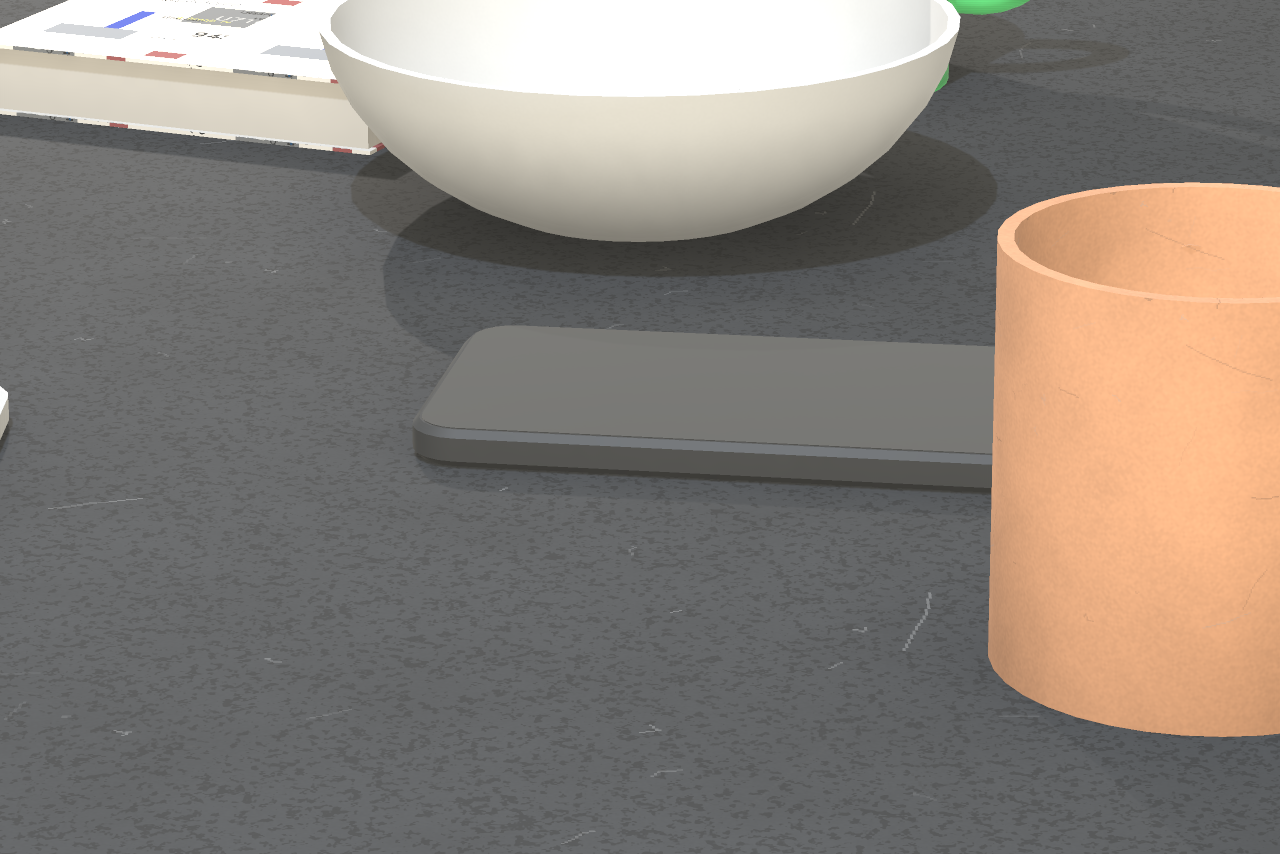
Operator: Who is nearer to the camera, the bowl located at (646,138) or the mug located at (1140,457)?
Robot: The mug
Operator: how far away is the spot at pixel (357,186) from the camera in this shot
Robot: About 1123 millimeters
Operator: Tell me the distance from the camera to the spot at pixel (793,105).
Robot: About 1028 millimeters
Operator: How far back from the lens is the phone located at (715,408)?
Robot: About 926 millimeters
